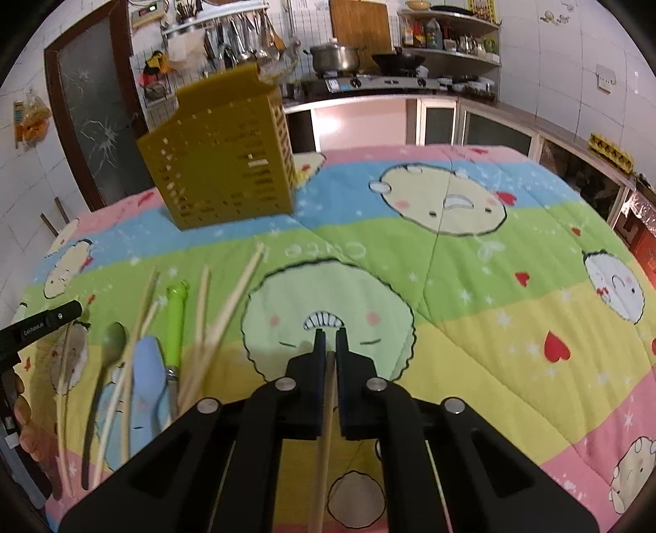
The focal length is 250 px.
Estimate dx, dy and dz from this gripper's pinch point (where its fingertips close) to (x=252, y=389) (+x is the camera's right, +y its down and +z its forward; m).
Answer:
(-0.047, 0.036, 0.006)

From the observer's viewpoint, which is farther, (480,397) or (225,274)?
(225,274)

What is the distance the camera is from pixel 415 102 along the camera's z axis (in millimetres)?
1047

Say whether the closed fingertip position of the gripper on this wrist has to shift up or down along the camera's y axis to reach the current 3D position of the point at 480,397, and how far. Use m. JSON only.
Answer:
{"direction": "down", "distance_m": 0.038}

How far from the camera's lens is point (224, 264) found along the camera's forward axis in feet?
0.708

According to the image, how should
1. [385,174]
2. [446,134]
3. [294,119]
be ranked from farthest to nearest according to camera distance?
1. [446,134]
2. [294,119]
3. [385,174]

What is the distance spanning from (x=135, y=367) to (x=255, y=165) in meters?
0.210

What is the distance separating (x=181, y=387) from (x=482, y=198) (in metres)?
0.333

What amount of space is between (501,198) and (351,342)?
24.3 cm

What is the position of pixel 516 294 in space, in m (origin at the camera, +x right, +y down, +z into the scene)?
(0.141, 0.019, 0.152)

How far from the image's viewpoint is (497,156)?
1.048 ft

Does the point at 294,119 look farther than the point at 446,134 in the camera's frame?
No

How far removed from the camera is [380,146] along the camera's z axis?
1.157 feet

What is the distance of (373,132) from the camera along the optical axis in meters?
1.144

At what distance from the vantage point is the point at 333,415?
121mm

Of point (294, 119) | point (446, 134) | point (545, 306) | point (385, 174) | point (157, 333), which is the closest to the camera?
point (545, 306)

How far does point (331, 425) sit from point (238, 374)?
6.5 centimetres

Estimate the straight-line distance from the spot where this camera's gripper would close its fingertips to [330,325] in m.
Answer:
0.033

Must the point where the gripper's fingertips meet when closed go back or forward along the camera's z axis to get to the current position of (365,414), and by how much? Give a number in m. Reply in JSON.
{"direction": "back", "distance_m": 0.061}

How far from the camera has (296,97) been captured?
1080 mm

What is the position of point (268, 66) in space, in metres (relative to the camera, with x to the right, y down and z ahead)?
(-0.344, -1.153, 1.065)

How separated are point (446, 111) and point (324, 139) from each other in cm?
77.3

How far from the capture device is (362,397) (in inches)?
2.97

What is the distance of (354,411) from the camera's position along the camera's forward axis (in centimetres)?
6.9

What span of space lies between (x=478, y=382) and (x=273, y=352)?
0.128 meters

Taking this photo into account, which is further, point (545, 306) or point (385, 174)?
point (385, 174)

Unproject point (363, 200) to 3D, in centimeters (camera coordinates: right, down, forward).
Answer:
(3.6, -7.3, 26.0)
